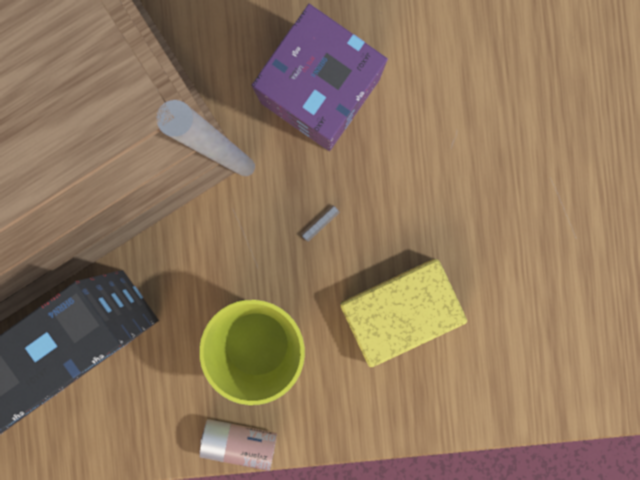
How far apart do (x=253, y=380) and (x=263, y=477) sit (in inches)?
34.77

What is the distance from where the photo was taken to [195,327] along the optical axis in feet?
4.488

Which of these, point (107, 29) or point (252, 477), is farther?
point (252, 477)

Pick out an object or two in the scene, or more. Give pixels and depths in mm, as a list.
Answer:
- box (319, 77): 1179 mm

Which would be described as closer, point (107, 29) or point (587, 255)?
point (107, 29)

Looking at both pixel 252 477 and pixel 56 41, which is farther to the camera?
pixel 252 477

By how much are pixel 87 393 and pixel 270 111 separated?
29.0 cm

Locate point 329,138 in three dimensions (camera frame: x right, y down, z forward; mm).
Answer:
(7, -76, 1179)

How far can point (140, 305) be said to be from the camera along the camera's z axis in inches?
52.00

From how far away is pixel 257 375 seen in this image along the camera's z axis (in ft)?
4.470

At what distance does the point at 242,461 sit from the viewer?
1.341 meters

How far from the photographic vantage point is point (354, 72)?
3.867 feet

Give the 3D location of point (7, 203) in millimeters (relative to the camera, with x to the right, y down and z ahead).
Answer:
(-142, -17, 721)

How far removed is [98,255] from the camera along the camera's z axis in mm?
1354

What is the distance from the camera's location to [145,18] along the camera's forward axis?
1.352 meters

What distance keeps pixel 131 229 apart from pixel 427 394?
0.956ft

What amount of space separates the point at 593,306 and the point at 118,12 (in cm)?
59.4

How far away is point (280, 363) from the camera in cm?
136.4
